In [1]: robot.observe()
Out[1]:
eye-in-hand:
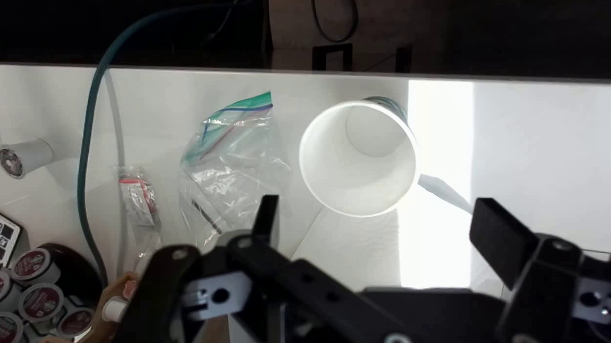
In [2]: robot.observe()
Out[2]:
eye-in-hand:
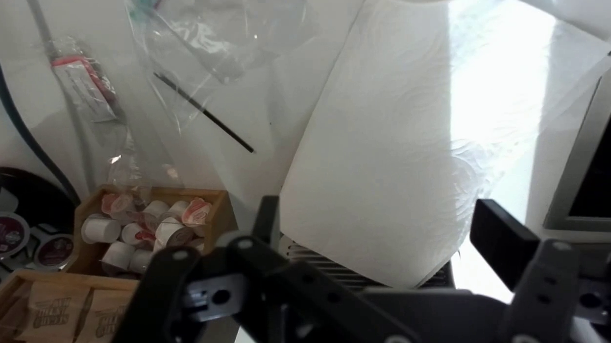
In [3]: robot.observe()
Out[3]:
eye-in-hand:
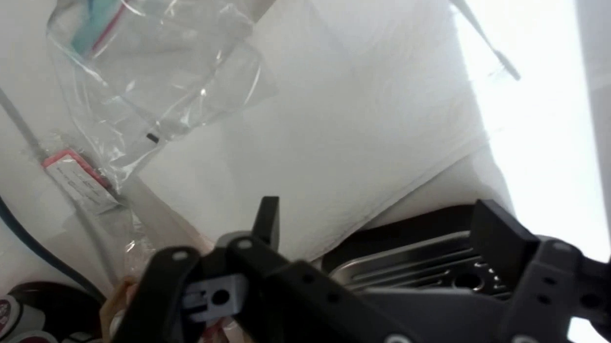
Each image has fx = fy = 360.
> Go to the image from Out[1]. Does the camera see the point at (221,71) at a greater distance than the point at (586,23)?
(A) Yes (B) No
B
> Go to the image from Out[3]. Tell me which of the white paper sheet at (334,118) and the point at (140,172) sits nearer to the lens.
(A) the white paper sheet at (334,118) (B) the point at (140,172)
A
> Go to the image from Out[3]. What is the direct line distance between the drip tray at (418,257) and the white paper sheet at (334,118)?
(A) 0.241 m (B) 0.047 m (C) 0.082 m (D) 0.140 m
D
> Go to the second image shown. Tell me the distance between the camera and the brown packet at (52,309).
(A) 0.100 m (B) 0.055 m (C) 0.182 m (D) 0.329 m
D
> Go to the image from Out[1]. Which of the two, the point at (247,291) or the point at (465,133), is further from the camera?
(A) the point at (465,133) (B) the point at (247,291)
A
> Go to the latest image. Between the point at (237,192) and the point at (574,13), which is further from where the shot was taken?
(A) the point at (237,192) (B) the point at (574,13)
A
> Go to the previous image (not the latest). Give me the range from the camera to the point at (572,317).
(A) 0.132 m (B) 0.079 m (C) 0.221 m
B
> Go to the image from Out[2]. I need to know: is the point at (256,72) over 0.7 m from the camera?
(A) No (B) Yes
A
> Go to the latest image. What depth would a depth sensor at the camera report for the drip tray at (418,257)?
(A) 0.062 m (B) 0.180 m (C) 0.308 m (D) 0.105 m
C
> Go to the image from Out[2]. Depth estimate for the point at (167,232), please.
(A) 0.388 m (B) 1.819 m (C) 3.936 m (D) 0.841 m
A
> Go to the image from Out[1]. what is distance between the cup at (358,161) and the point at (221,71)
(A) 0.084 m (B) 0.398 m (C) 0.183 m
C
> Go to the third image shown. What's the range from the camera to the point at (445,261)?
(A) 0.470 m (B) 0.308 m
B
